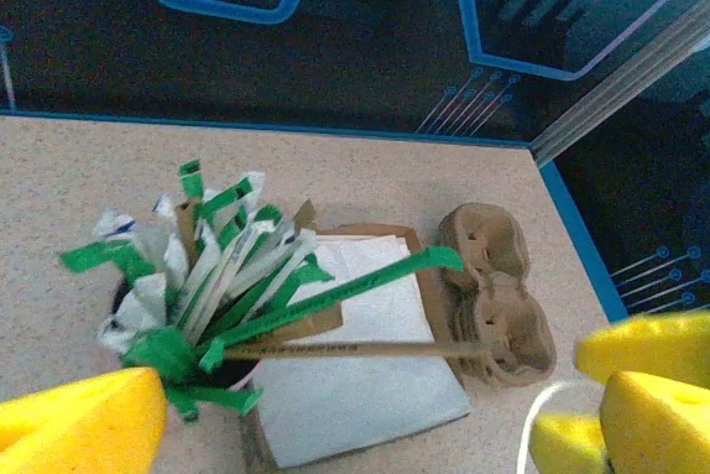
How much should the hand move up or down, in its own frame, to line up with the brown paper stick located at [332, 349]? Down by 118 mm.
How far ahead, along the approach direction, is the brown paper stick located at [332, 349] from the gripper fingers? About 143 mm.
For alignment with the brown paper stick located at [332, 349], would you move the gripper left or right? Left.
